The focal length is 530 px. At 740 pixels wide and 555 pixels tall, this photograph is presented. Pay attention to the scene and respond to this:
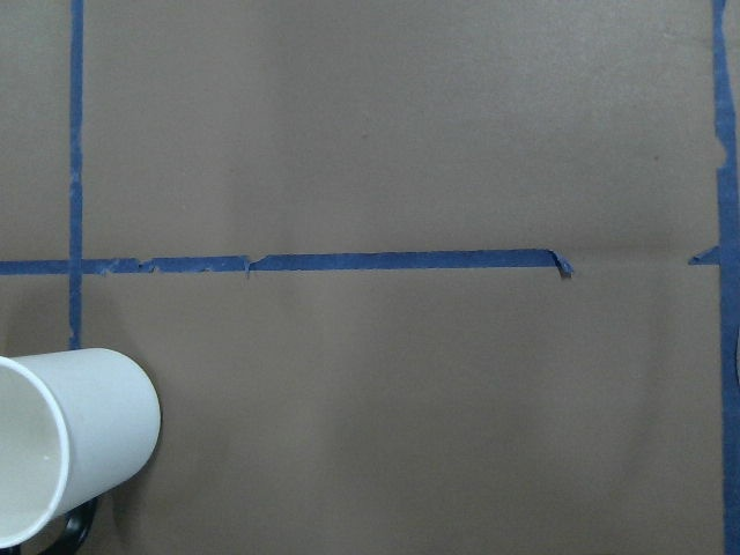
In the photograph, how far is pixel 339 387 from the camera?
0.319 m

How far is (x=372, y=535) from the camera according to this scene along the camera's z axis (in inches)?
12.29

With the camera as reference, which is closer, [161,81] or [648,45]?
[648,45]

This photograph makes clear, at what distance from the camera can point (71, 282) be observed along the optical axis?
361 mm

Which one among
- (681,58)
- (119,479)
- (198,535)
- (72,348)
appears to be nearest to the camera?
(681,58)

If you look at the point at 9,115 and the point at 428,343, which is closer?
the point at 428,343

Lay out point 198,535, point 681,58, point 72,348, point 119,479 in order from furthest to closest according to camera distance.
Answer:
point 72,348 → point 198,535 → point 119,479 → point 681,58

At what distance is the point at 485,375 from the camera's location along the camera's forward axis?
301mm

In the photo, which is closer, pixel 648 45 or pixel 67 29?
pixel 648 45

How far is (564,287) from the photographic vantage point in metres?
0.293

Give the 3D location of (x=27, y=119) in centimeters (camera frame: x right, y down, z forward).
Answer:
(-24.1, -10.9, 37.3)

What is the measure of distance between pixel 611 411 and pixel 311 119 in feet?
0.785

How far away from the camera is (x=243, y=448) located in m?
0.331

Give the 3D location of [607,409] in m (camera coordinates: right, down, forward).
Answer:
(0.127, 0.072, 0.287)

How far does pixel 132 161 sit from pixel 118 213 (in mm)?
36

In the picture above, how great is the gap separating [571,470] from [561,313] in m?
0.085

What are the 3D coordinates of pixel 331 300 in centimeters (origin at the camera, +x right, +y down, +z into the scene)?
(-2.4, 1.5, 32.2)

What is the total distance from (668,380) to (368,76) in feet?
0.785

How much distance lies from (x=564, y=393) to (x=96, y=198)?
1.049 feet

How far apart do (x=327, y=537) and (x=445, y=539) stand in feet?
0.229

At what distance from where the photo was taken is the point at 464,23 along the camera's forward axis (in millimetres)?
309

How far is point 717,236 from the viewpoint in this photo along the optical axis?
27.8 cm

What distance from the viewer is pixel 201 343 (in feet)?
1.113
